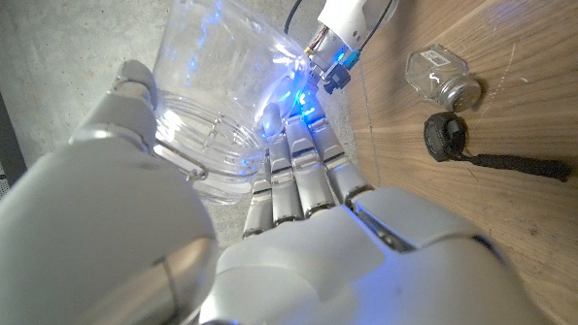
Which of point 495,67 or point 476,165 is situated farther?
point 476,165

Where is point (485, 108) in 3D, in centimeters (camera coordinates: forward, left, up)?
(25.1, -21.3, 5.4)

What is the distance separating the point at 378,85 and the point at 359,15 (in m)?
0.279

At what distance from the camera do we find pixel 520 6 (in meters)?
0.198

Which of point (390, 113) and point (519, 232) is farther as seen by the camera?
point (390, 113)

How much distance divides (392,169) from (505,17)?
369mm

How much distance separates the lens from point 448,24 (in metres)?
0.281

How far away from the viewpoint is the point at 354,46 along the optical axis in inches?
12.64

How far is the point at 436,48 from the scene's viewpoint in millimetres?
298

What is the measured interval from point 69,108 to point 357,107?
120.2 centimetres

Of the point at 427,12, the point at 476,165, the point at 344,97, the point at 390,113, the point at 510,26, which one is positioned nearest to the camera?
the point at 510,26

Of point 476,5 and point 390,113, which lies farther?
point 390,113

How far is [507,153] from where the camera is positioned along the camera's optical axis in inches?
9.22

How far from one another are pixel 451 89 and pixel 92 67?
4.029 ft

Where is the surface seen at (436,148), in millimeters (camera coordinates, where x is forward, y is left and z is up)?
(313, -203, 17)

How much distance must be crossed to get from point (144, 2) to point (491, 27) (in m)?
1.109

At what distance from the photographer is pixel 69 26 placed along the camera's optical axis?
2.837ft

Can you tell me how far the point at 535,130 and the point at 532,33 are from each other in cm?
7.4

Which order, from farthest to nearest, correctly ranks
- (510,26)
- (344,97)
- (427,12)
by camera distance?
(344,97), (427,12), (510,26)

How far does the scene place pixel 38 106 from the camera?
90.2 cm

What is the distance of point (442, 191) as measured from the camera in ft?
1.182

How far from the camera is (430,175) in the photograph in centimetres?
38.3

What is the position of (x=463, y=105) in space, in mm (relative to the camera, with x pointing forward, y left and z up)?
(257, -196, 59)
